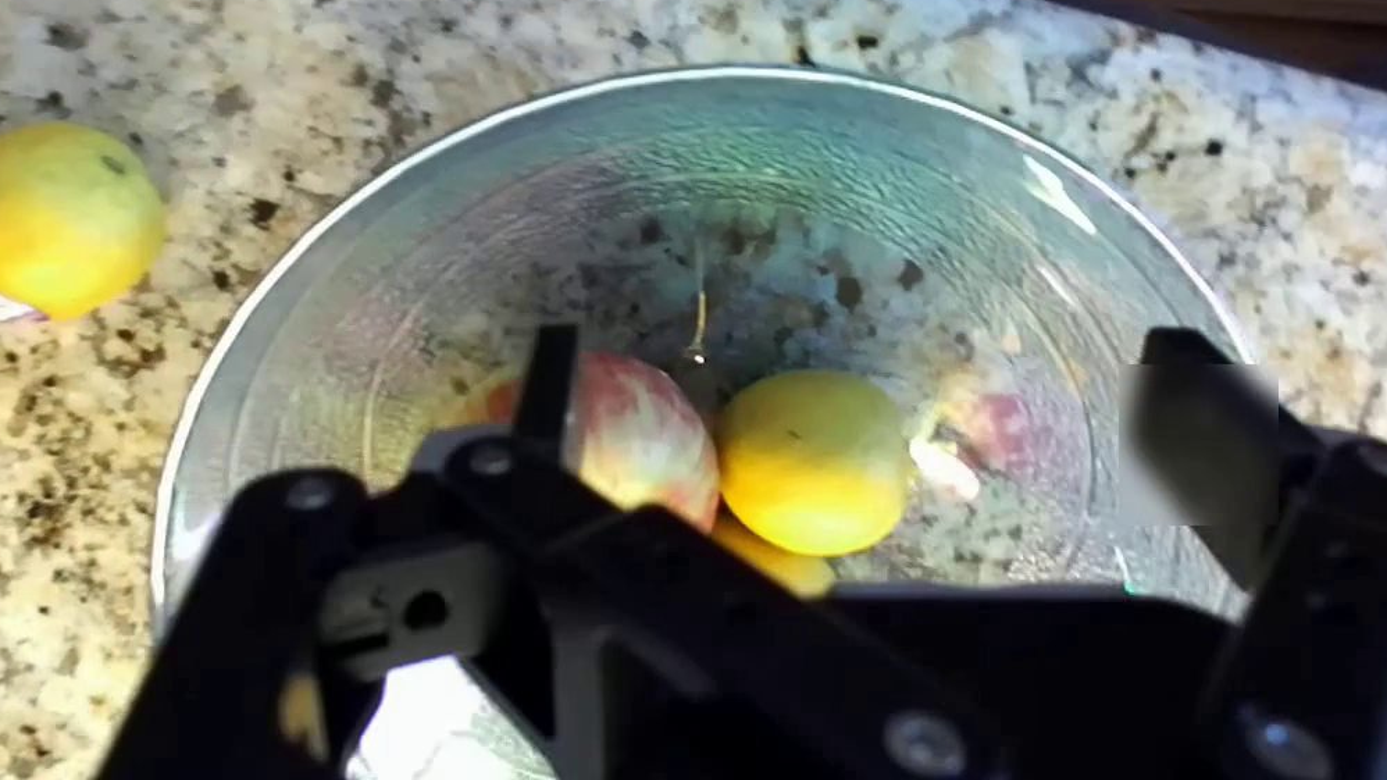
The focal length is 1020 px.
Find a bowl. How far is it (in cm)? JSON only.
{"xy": [627, 218], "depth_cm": 33.5}
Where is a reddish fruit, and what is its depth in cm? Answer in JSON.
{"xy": [639, 451], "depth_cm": 28.0}
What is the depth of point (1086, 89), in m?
0.328
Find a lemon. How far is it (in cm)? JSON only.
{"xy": [46, 214], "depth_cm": 28.4}
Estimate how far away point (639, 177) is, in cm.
28.6
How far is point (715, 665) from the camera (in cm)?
7.9
